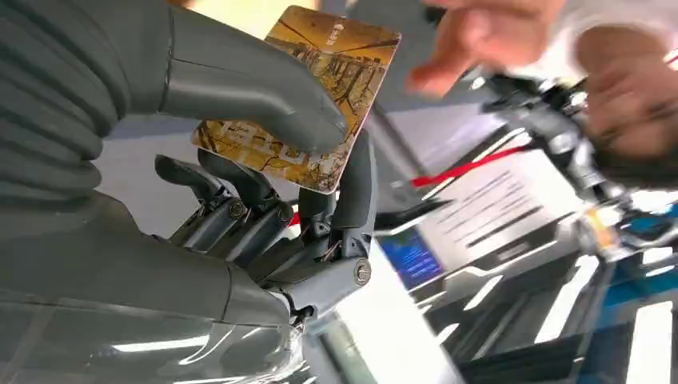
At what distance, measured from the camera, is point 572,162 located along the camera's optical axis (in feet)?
5.109

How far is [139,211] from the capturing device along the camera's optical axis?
2303 millimetres

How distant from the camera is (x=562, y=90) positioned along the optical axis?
1669 millimetres

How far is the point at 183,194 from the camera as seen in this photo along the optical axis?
2.443 metres

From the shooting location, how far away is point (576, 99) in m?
1.642

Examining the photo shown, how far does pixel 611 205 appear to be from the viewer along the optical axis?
157.0cm

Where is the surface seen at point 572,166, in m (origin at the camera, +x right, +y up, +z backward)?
(1.064, 0.127, -1.570)

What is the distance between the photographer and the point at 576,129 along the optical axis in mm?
1536

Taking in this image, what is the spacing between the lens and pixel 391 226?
1.291 metres
